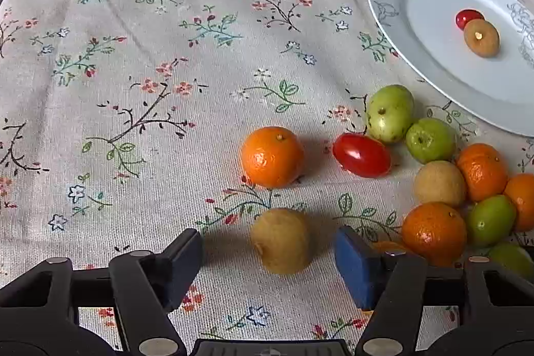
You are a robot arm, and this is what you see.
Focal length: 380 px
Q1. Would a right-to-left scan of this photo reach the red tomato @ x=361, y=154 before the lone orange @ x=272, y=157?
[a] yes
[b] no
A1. [a]

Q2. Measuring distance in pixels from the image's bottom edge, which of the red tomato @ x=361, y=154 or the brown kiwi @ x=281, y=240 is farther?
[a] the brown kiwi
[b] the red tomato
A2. [b]

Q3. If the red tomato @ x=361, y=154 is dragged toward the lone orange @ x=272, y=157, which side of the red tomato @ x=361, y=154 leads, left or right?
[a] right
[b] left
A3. [b]

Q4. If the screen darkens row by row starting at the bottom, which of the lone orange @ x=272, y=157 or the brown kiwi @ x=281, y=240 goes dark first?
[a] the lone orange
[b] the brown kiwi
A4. [b]

